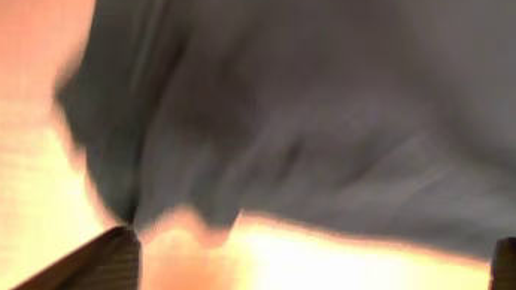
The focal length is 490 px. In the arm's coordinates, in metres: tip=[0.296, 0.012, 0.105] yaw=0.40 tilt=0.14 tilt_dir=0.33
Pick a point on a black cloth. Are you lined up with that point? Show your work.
Black cloth: at (442, 36)
Spot straight below the gripper: (279, 40)
Error right in the image ~ 0.068 m
Error up in the image ~ -0.001 m
Image right, in the arm's axes = (cos(yaw), sin(yaw)) = (cos(0.40), sin(0.40)) = (0.921, 0.389)
Image up, in the arm's axes = (-sin(yaw), cos(yaw)) = (-0.389, 0.921)
Move = error right * image right + error up * image up = 0.068 * (0.921, 0.389) + (-0.001) * (-0.389, 0.921) = (0.063, 0.026) m
New position = tip + move = (0.296, 0.012) + (0.063, 0.026) = (0.359, 0.038) m
Length of the move = sqrt(0.063**2 + 0.026**2) = 0.068 m
Lined up (within 0.02 m)? 0.068 >= 0.02, so no
